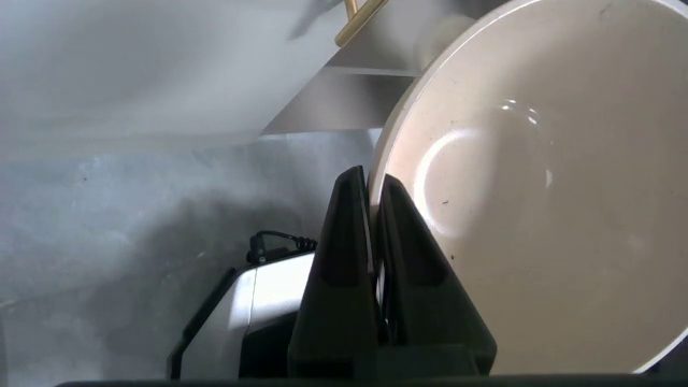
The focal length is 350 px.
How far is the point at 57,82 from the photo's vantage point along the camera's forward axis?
0.271 m

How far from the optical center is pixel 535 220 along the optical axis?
16.5 cm

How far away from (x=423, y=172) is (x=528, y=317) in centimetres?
7.7

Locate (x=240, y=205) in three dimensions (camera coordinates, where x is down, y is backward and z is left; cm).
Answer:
(2.1, -77.4, 22.9)

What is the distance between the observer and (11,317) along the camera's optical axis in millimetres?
589

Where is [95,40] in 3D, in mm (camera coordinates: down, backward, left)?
(-104, -230, 165)

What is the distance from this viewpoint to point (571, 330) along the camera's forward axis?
14.4cm

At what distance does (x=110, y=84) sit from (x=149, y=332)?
0.575 metres

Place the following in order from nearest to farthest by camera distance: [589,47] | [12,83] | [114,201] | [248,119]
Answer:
1. [589,47]
2. [12,83]
3. [248,119]
4. [114,201]

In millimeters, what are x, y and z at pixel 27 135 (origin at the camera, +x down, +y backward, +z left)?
(-63, -362, 332)

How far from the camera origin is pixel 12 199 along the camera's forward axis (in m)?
0.583

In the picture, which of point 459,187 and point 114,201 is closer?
point 459,187

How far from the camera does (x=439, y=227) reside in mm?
165

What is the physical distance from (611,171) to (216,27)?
0.256 metres

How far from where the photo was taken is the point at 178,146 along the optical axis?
56.2 centimetres

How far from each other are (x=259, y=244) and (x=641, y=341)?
542 mm

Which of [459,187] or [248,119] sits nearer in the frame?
[459,187]

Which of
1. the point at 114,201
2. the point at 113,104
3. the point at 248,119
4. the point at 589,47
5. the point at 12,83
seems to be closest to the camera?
the point at 589,47

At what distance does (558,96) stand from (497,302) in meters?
0.094

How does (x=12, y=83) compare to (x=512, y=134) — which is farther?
(x=12, y=83)

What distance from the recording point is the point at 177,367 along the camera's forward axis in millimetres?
520

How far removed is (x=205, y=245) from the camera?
74.2 centimetres

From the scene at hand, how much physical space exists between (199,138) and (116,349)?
1.518 feet
